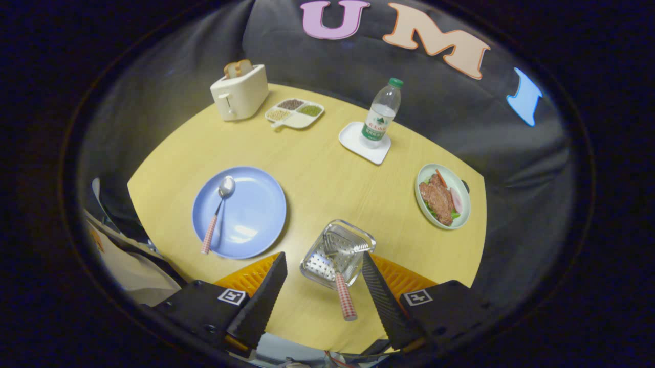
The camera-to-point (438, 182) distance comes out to 14.7 inches.
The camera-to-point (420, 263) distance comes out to 11.9 inches.
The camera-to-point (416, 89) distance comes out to 16.2 inches.
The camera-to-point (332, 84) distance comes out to 21.9 inches.
